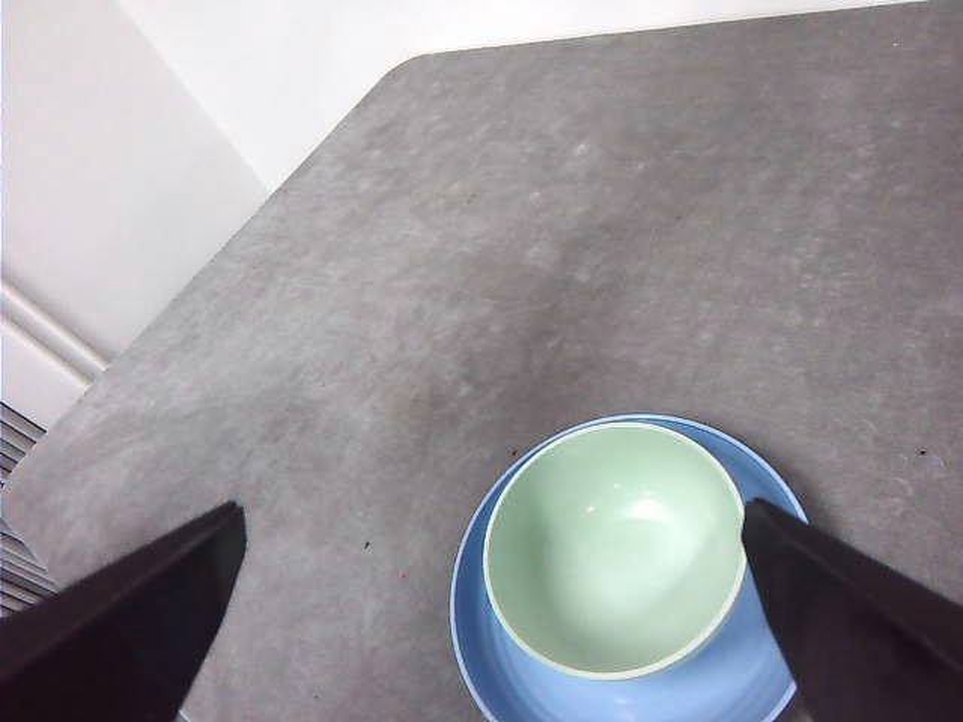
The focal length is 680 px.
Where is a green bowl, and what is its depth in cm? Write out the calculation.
Location: (613, 563)
Edges: (607, 424), (620, 676)
Size in the image = √((620 − 607)² + (676 − 424)²) = 252 px
Physical size ≈ 13.0 cm
Depth = focal length × physical size / size in the image = 680 × 13.0 / 252 = 35.1 cm
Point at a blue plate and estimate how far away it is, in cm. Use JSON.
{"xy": [733, 680], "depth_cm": 33.4}
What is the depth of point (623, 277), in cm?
53.8
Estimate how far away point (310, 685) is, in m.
0.426
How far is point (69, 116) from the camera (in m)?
1.178
